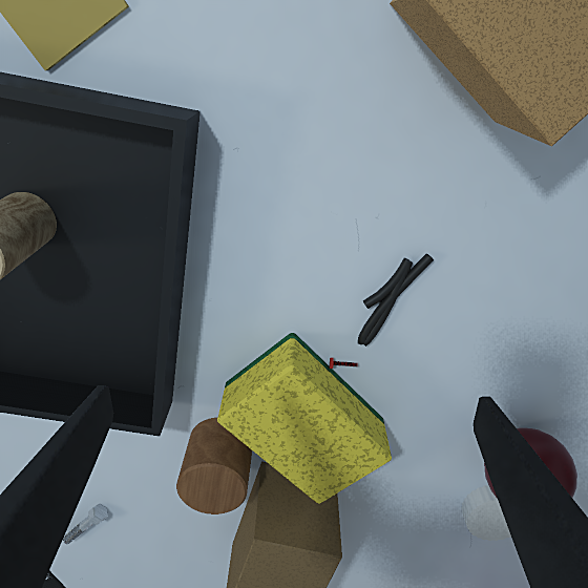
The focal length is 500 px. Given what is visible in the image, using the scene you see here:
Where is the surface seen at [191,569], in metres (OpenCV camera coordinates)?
(-0.089, 0.238, 0.436)

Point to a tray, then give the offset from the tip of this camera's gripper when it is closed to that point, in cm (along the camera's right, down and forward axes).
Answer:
(96,250), offset (-11.7, -5.9, 15.2)

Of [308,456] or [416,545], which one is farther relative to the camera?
[416,545]

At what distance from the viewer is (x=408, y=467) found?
1.240 ft

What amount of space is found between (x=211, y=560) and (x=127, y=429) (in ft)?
0.59

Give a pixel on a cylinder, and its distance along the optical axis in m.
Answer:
[214,469], 0.319 m

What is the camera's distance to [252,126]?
269 millimetres

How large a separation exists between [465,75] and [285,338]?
180mm

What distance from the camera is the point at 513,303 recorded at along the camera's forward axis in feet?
1.03

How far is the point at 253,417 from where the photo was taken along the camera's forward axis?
0.31m

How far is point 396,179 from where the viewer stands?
28.0 cm

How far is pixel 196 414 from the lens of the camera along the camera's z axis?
358mm

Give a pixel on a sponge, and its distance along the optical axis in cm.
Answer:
[305,420], 30.8 cm

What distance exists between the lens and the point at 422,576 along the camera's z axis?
0.43m

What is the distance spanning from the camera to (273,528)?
1.077ft

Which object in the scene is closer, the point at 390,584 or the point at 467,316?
the point at 467,316

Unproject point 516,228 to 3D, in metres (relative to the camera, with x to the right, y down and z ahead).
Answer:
(0.129, -0.038, 0.292)

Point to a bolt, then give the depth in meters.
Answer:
[341, 363], 0.331 meters

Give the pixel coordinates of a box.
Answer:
(512, 57)

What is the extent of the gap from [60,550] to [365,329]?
13.03 inches

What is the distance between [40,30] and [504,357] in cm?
32.5

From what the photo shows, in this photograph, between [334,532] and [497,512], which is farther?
[497,512]
